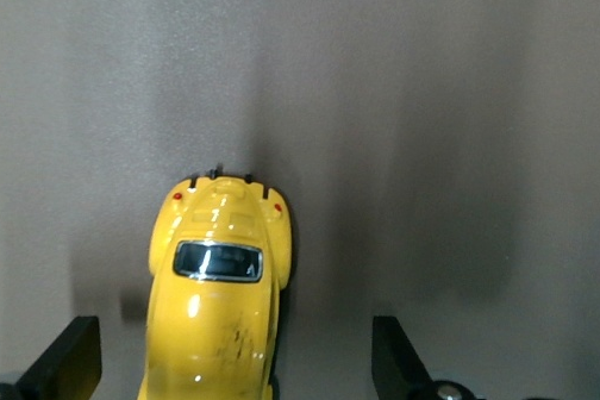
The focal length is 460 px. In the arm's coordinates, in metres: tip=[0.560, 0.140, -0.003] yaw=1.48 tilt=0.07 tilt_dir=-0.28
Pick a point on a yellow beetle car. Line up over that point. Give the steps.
Yellow beetle car: at (213, 317)
Going straight down, the gripper lands at: (237, 324)
Gap right in the image ≈ -0.004 m
Gap up in the image ≈ 0.020 m
Image right, in the arm's axes = (cos(yaw), sin(yaw)) = (cos(1.48), sin(1.48)) = (0.091, 0.996)
Image up, in the arm's axes = (-sin(yaw), cos(yaw)) = (-0.996, 0.091)
Move = gap right × image right + gap up × image up = -0.004 × (0.091, 0.996) + 0.020 × (-0.996, 0.091) = (-0.020, -0.002) m
New position = tip + move = (0.560, 0.140) + (-0.020, -0.002) = (0.540, 0.138) m
Distance to move = √((-0.020)² + (-0.002)²) = 0.02010 m
Already lined up (within 0.02 m)? 0.02010 ≥ 0.02, so no
